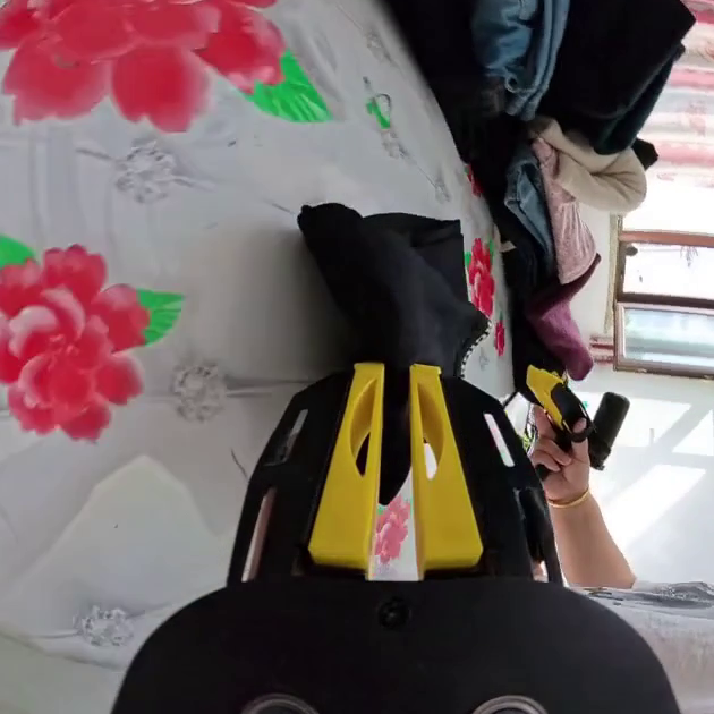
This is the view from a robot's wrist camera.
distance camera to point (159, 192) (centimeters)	17.5
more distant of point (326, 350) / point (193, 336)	point (326, 350)
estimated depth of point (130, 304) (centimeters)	17.2
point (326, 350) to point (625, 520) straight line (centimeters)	332.5
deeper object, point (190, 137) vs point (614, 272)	point (614, 272)
